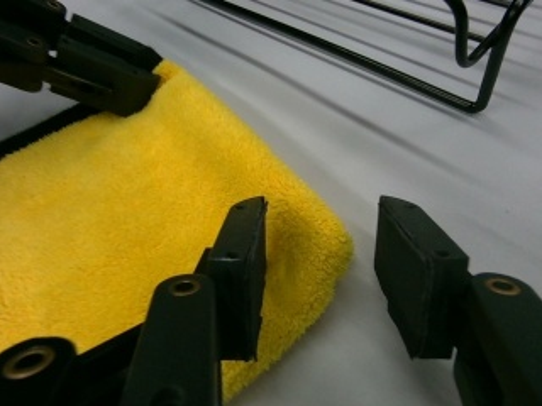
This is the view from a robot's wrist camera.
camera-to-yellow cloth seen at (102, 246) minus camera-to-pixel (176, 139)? -2.5 cm.
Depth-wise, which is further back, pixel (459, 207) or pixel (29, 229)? Pixel (29, 229).
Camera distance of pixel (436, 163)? 13.1 cm.
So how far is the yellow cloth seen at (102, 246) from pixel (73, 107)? 9.9 cm.
